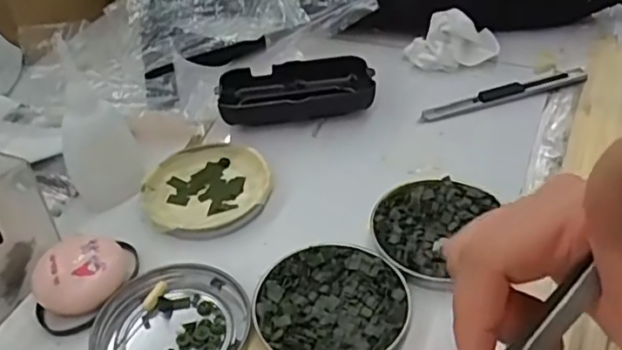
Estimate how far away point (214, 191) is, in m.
0.392
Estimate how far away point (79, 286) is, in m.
0.328
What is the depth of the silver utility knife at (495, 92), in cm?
45.4
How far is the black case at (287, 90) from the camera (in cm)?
45.8
